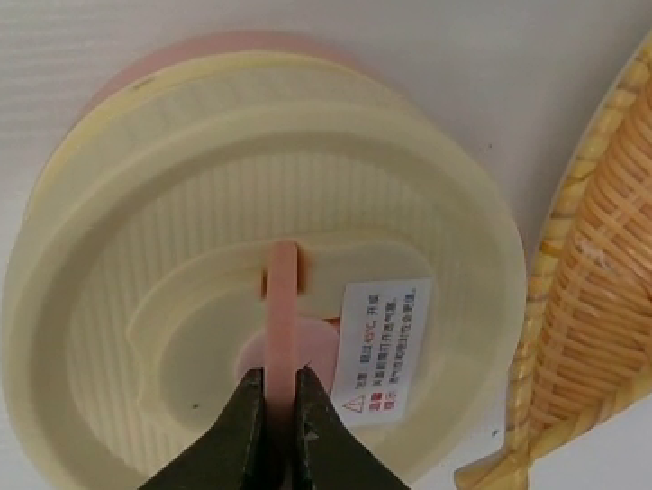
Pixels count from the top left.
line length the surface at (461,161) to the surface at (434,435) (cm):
6.9
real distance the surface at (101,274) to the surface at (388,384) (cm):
6.9
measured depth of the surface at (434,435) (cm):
16.9
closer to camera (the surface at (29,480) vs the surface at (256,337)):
surface at (256,337)
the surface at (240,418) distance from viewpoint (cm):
11.3
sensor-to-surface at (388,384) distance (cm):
16.2
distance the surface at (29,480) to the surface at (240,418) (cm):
17.1
